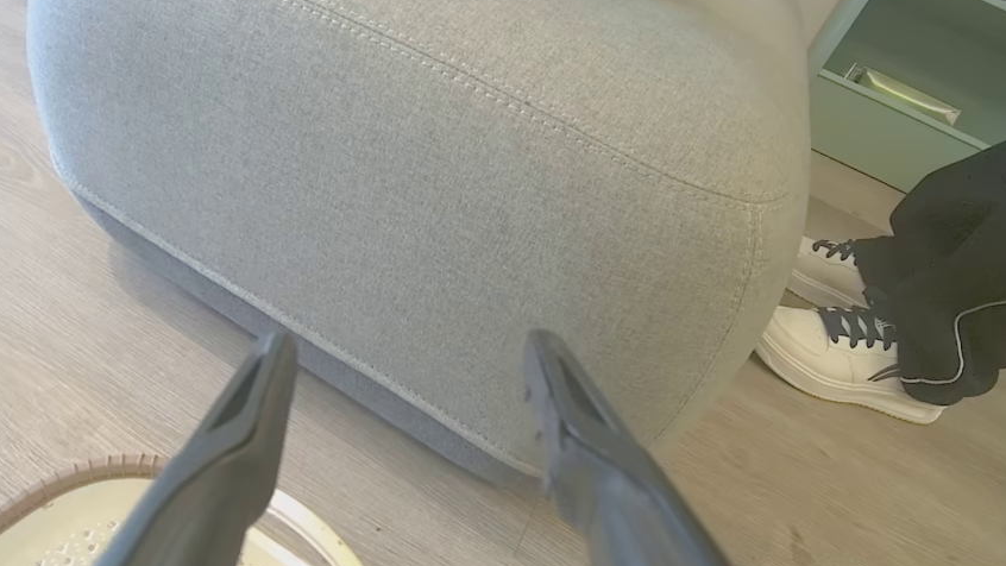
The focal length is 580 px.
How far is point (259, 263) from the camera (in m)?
0.424
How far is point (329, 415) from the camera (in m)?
0.534
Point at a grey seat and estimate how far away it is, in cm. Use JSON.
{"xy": [433, 131], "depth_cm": 31.6}
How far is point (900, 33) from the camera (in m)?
1.326
